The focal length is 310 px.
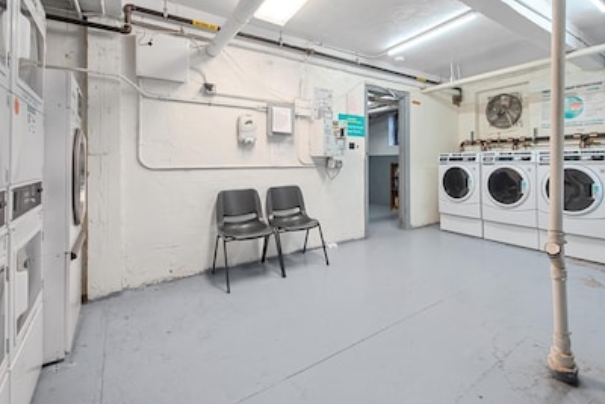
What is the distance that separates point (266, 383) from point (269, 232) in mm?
1334

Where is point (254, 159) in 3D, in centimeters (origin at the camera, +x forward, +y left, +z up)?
(321, 42, 46)

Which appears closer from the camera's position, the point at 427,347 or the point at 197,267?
the point at 427,347

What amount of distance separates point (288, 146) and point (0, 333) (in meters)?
2.54

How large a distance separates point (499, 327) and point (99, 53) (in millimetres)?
3354

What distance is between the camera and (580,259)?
9.21 feet

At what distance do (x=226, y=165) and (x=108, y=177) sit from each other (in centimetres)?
88

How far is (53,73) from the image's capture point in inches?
68.6

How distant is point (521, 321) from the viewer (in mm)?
1845

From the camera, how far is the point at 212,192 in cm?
306

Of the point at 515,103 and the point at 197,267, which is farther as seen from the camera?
the point at 515,103

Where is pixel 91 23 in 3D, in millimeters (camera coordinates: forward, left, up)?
(2419, 1474, 1319)

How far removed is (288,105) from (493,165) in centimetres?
256

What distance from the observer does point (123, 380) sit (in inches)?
68.5

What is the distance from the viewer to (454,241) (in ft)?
12.1

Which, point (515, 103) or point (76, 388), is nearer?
point (76, 388)

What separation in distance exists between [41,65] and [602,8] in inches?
156

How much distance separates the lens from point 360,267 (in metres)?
3.02

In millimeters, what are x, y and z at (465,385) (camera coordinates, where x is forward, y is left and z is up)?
(1419, -758, -815)

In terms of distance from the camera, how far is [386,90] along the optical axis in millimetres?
3988

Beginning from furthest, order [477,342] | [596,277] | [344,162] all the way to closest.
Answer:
1. [344,162]
2. [596,277]
3. [477,342]

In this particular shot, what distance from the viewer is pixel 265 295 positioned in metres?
2.54

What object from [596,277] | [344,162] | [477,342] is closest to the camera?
[477,342]
